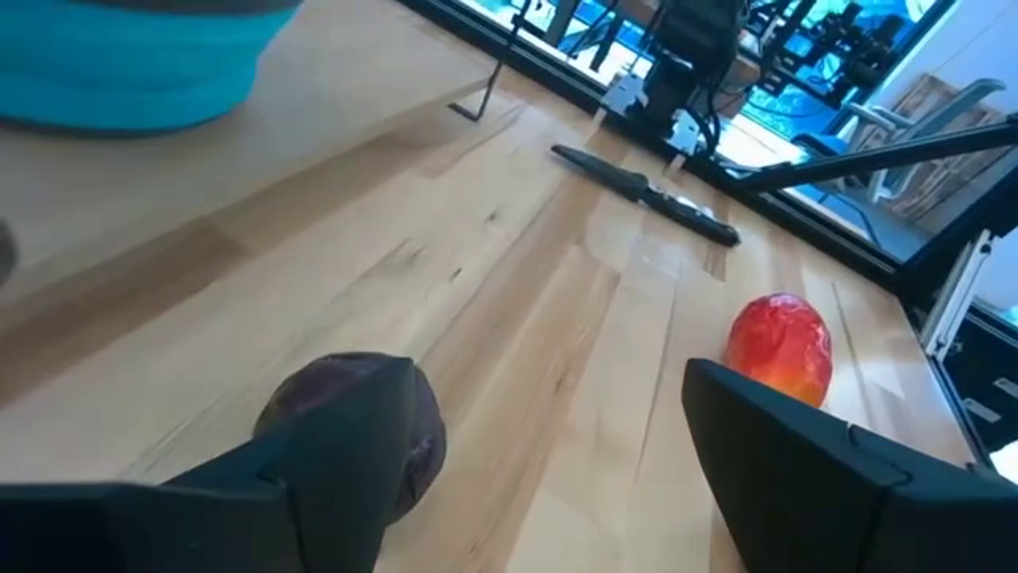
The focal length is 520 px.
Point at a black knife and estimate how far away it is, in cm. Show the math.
Position in the image: (627, 182)
Edge pixels: (554, 146), (738, 238)
Apparent size = sqrt((738 - 554)**2 + (238 - 146)**2) = 206 px
Actual size ~ 20.0 cm
Distance from the camera = focal length * actual size / apparent size = 520 * 20.0 / 206 = 50.5 cm
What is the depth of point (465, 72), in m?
0.437
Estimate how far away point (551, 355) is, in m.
0.293
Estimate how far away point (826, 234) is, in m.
0.608
